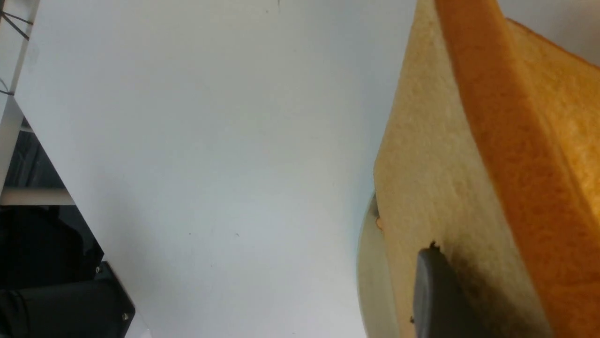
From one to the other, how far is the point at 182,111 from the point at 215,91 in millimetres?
49

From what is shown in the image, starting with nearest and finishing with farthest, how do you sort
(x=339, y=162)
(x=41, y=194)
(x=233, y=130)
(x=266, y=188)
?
(x=339, y=162) → (x=266, y=188) → (x=233, y=130) → (x=41, y=194)

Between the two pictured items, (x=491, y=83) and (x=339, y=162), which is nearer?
(x=491, y=83)

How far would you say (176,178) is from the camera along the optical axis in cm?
38.7

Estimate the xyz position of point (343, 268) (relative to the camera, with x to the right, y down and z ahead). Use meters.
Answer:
(0.022, 0.058, 0.267)

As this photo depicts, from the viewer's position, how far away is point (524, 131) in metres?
0.078

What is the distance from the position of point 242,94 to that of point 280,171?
0.076 m

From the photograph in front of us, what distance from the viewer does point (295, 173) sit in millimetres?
297

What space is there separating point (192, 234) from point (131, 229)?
10.3 cm

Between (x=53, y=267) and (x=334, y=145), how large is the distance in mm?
1318

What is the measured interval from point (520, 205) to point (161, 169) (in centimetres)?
37.8

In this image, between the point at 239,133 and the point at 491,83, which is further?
the point at 239,133

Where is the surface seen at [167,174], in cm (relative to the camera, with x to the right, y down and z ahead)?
(-13.2, -0.2, 39.8)

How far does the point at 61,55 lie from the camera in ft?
1.895

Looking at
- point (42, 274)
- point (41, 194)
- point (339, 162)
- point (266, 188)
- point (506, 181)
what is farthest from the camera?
point (42, 274)

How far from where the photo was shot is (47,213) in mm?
1358

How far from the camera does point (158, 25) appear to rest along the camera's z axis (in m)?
0.422

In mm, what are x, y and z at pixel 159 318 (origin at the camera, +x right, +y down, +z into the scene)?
(-138, 131, 393)

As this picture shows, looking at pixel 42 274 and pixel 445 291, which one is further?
pixel 42 274

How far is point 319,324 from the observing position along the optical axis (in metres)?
0.277

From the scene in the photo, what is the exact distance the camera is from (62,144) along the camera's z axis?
1.830ft

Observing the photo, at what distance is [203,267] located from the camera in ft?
1.168
